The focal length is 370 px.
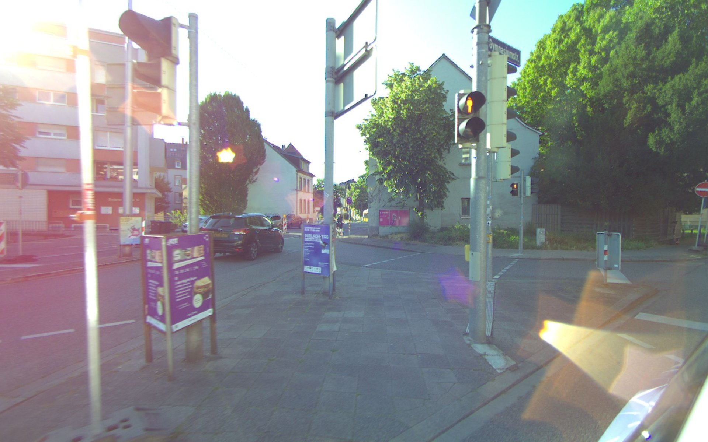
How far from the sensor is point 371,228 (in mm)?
24819

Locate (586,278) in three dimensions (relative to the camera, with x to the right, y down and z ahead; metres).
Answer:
(5.35, 1.34, 8.26)

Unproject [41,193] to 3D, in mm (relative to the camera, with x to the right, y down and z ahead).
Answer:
(-24700, -1788, 29340)

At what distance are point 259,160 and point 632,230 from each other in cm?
3909

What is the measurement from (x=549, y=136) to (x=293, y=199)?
33.2m

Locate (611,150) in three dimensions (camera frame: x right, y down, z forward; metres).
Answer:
(13.35, -3.27, 18.60)

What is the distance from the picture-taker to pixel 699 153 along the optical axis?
16461 millimetres

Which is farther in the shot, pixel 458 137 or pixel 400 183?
pixel 400 183

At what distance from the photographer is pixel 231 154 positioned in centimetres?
4248

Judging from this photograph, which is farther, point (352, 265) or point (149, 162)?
point (149, 162)

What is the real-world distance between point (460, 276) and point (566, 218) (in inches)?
650

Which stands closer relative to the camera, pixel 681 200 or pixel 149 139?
pixel 681 200

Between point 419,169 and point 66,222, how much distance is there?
30.3 metres

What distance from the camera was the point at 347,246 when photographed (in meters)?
18.1

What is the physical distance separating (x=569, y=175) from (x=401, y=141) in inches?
389

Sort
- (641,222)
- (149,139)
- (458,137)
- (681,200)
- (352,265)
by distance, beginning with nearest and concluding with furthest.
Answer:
(458,137) → (352,265) → (641,222) → (681,200) → (149,139)

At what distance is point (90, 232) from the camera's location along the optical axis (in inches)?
1080

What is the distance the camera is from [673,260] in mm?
13042

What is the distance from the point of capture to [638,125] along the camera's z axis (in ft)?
57.0

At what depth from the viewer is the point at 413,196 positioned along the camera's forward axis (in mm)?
24361

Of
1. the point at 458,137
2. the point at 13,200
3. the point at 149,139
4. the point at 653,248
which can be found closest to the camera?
the point at 458,137

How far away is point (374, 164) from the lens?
81.3ft

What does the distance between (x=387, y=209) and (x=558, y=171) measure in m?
10.2
